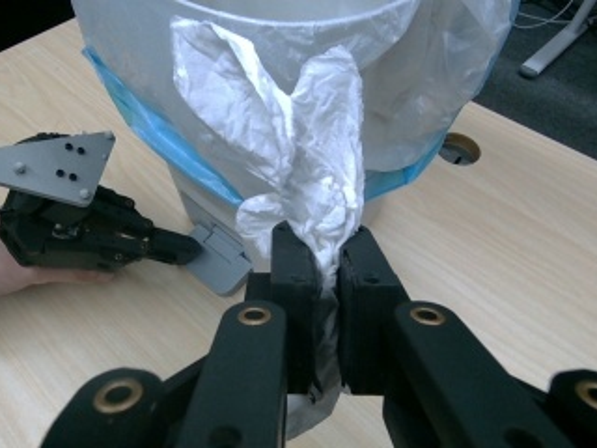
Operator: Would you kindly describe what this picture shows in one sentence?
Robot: A black gripper holds a crumpled white tissue in front of a lined bin on a light wooden table, while a second gripper on the left touches the bin's grey pedal.
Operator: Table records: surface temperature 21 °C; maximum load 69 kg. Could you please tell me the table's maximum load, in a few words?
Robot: 69 kg
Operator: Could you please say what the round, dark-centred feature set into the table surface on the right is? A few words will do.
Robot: A cable hole in the table
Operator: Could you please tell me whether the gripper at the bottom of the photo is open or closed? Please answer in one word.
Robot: Closed
Operator: If I drew a straight line from the spot at pixel (521, 320) to the crumpled white tissue seen at (299, 140), how long would it be? Report lengths in millimeters.
Robot: It's about 322 millimetres.
